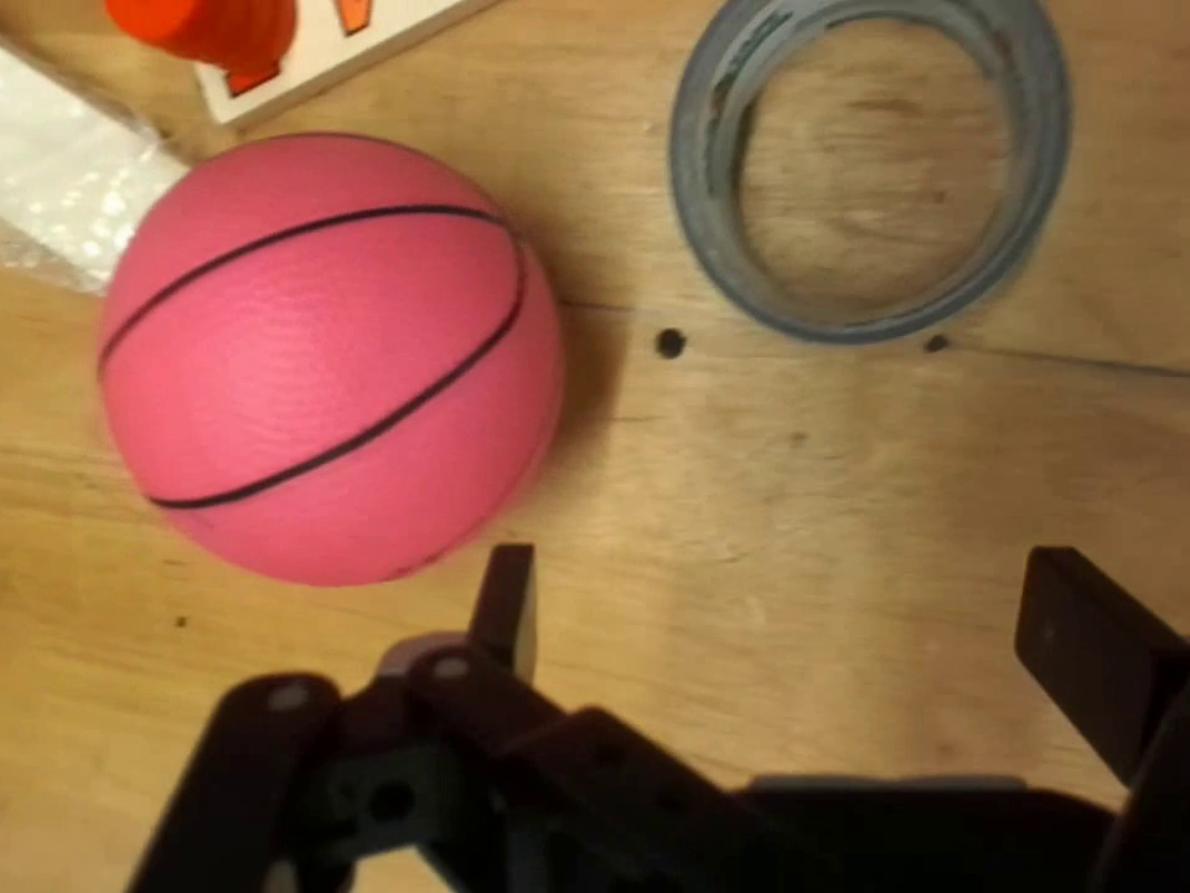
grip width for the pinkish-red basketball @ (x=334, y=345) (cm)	10.7
